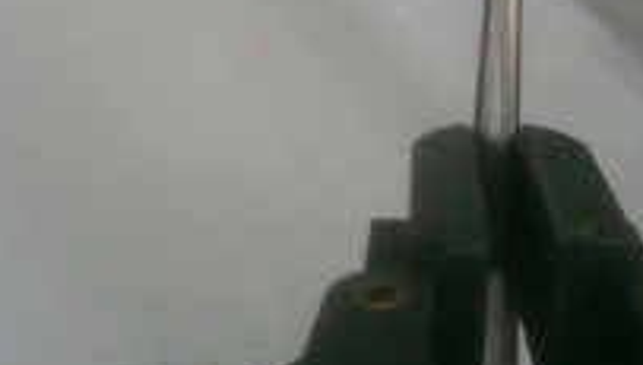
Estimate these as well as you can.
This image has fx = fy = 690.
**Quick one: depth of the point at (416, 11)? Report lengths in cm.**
20.2 centimeters

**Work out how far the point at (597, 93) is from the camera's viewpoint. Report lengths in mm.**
190 millimeters

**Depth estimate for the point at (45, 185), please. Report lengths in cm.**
21.2 centimeters

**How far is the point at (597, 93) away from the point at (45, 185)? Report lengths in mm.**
161 millimeters

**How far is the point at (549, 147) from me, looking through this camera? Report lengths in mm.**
83 millimeters

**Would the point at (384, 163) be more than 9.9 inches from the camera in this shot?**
no

